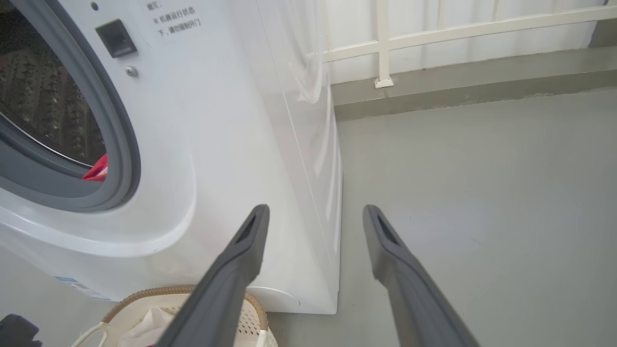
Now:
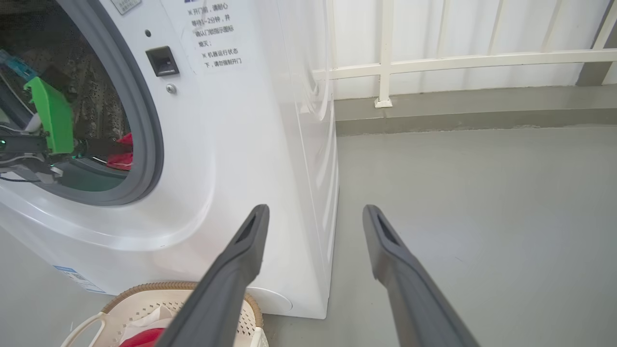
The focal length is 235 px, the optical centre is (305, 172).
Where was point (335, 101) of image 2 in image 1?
[333, 85]
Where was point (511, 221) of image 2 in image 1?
[529, 196]
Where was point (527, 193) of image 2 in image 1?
[545, 165]
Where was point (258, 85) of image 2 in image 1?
[224, 52]
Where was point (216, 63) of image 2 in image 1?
[171, 30]
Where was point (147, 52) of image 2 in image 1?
[97, 29]
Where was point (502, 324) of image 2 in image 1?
[528, 308]
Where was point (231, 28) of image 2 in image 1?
out of view
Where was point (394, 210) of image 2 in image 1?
[403, 194]
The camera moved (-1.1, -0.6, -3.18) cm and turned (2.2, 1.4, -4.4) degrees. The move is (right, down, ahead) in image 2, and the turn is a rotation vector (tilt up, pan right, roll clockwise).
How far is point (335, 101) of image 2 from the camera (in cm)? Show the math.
Same point in image 1: (333, 85)
Lens distortion: small
Without the rotation = (333, 85) rotated by (-2.2, -1.4, 4.4) degrees = (333, 97)
Parallax in y = 97 - 101 = -4 px, too small to triangulate
Depth by eye: about 104.0 cm
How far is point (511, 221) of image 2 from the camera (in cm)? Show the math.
Same point in image 1: (529, 196)
Lens distortion: too large to triangulate
Depth by eye: about 53.4 cm
